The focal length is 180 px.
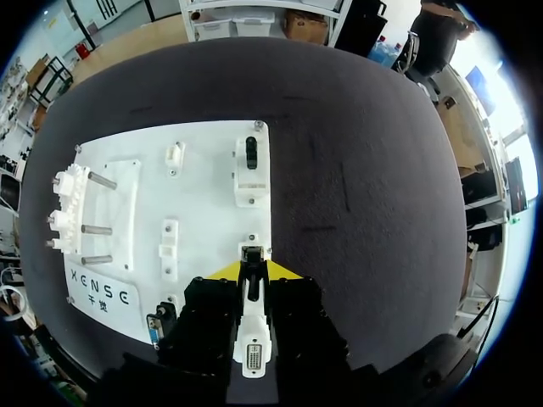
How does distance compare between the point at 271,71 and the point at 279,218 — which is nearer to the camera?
the point at 279,218

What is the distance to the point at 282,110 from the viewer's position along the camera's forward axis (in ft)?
0.634

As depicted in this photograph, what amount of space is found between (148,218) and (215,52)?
10.52 inches

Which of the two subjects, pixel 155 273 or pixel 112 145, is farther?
pixel 112 145

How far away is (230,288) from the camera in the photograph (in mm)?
89

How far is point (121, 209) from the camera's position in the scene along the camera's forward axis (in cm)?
14.5

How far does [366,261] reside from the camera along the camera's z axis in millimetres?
163

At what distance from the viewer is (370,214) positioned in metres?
0.174

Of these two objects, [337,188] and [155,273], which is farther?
[337,188]

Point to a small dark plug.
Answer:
(252, 251)

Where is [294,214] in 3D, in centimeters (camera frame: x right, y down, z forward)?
(3.2, 1.5, 16.9)

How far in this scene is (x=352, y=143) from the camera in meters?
0.191

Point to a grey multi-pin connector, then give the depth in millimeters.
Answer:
(253, 349), 84 millimeters

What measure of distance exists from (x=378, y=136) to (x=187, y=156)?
242 mm

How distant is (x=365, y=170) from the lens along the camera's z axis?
0.185 metres

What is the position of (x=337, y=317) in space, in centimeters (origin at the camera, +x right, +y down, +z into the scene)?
(8.1, 12.9, 14.9)

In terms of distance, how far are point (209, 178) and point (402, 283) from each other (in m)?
0.266

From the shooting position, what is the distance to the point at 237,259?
0.150 meters

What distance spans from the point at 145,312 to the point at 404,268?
308mm
